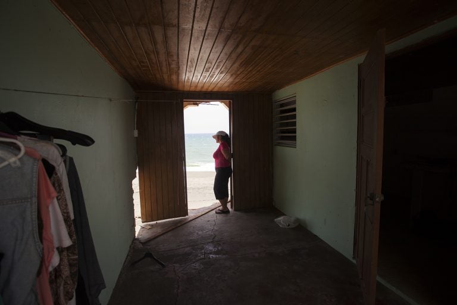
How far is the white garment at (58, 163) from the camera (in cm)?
92.8
